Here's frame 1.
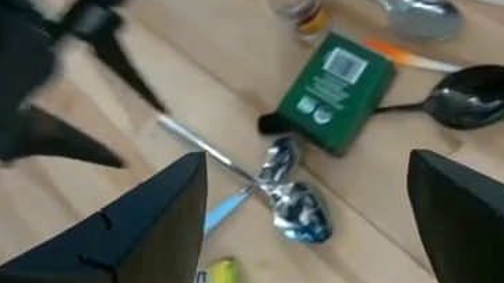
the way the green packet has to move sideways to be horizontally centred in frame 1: left.
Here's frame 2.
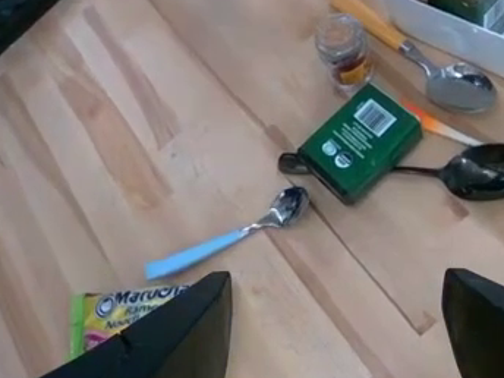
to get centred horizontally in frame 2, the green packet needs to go right.
